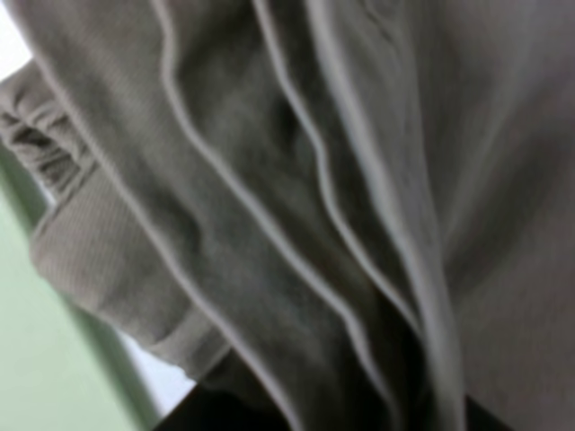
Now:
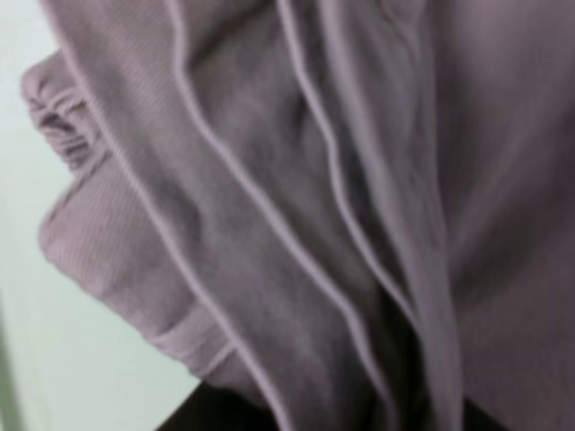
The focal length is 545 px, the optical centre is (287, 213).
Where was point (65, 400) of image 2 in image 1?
out of view
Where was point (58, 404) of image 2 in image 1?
out of view
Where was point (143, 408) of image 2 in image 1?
out of view
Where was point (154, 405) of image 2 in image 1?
out of view
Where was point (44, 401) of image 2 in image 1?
out of view
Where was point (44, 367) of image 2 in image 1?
out of view
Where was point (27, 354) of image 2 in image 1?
out of view
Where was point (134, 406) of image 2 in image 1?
out of view
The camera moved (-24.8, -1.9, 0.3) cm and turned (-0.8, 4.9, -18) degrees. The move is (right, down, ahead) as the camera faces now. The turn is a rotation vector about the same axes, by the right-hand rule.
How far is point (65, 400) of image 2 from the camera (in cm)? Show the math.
In image 1: out of view, so can't triangulate
Depth ≈ 26.5 cm
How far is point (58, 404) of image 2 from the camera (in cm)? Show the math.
In image 1: out of view, so can't triangulate
Depth ≈ 26.6 cm
